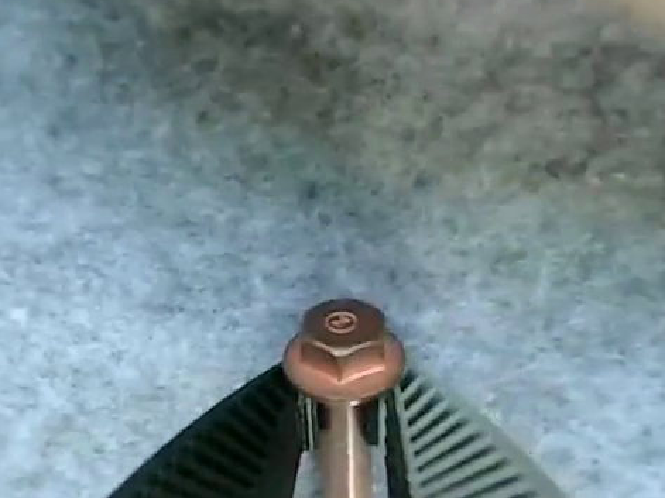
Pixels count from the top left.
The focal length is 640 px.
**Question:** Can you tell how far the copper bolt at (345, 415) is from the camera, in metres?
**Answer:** Approximately 0.106 m

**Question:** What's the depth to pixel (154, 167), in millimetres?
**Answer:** Approximately 85 mm

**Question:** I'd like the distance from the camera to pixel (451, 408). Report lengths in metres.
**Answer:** Approximately 0.102 m

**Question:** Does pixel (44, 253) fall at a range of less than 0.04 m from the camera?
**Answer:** No

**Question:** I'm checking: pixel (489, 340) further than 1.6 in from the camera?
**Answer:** Yes

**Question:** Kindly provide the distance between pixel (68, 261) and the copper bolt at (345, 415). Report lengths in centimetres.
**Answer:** Approximately 5.0 cm

